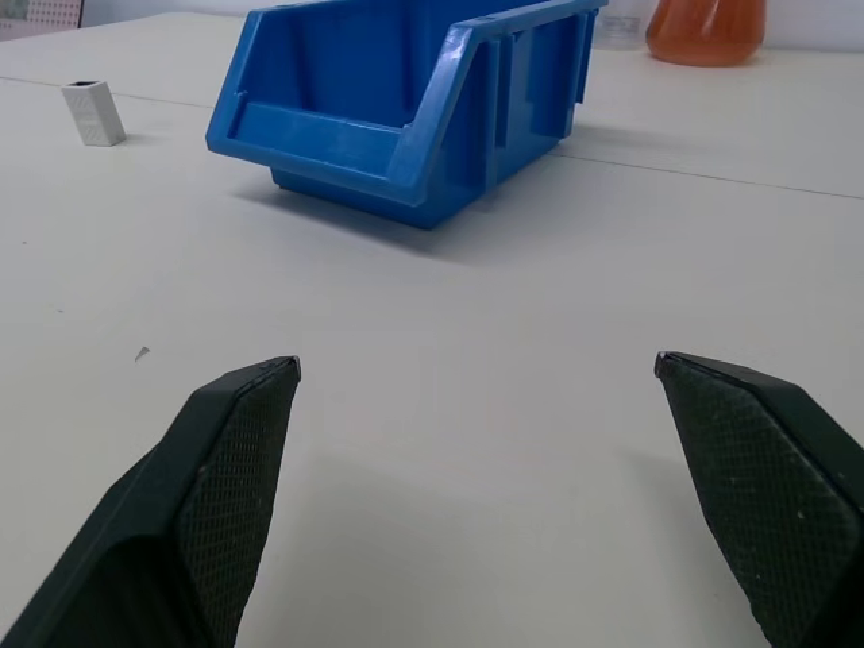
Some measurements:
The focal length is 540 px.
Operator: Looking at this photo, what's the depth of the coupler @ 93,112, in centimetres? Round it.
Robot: 32 cm
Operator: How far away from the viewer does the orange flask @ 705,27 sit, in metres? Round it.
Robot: 0.46 m
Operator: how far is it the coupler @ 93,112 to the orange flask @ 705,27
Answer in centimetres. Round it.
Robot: 49 cm
